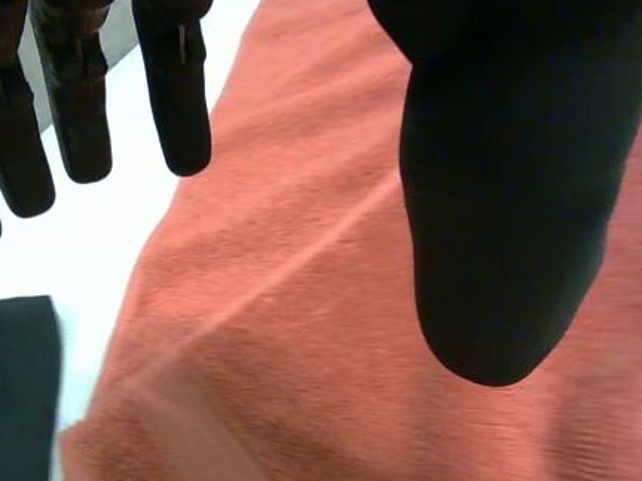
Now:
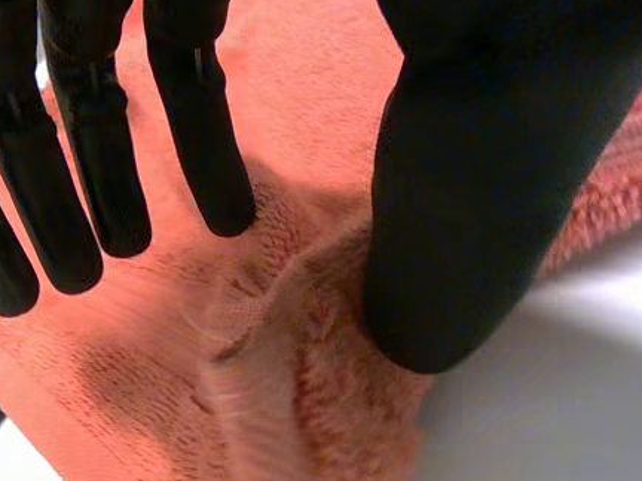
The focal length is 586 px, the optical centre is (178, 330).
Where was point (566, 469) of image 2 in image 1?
out of view
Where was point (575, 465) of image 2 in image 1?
out of view
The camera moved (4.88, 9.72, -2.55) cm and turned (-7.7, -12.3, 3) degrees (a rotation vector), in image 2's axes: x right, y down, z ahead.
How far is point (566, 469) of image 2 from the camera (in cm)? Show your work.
Same point in image 1: out of view, so can't triangulate
Depth by eye ≈ 12.2 cm
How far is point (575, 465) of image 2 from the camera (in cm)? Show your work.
Same point in image 1: out of view, so can't triangulate
Depth by eye ≈ 12.2 cm
